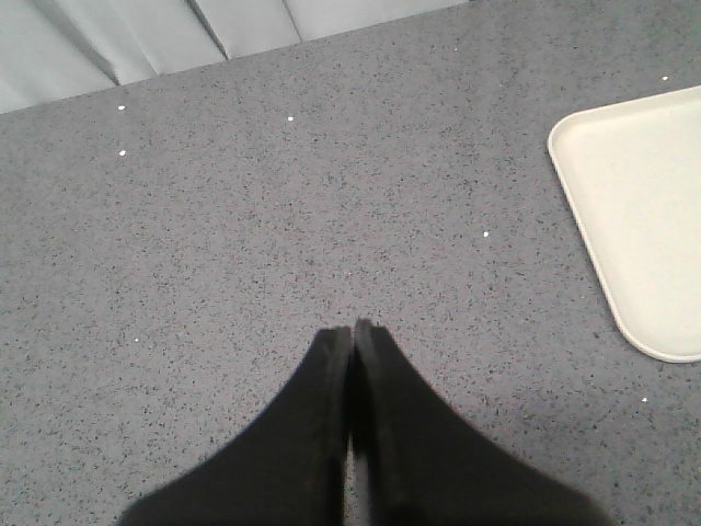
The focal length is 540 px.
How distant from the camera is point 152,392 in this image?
416mm

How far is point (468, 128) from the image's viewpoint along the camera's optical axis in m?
0.491

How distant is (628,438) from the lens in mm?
326

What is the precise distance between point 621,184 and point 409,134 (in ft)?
0.607

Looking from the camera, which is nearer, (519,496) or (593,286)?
(519,496)

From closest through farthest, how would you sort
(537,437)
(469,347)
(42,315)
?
(537,437)
(469,347)
(42,315)

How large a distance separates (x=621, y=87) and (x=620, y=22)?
8.9cm

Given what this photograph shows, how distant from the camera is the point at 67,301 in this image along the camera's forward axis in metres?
0.486

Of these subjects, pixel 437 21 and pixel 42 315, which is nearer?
pixel 42 315

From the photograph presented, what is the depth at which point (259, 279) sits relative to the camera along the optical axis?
45.2 cm

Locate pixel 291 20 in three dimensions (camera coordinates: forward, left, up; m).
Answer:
(0.600, 0.066, 0.242)

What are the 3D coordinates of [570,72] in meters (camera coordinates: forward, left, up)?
(0.499, -0.202, 0.153)

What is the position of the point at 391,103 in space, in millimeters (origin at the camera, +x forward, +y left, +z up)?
(531, -40, 133)

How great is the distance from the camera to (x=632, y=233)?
0.395 metres

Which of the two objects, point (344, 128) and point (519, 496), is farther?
point (344, 128)

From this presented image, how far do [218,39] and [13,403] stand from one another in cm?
41.8

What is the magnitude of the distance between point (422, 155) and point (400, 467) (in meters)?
0.435

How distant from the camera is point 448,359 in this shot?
0.377 m

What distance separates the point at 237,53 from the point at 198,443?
0.435m

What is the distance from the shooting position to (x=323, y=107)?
0.551 metres

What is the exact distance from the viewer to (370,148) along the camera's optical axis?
0.505m

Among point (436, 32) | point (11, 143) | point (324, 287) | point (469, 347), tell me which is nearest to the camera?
point (469, 347)

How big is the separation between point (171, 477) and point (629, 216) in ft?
1.248
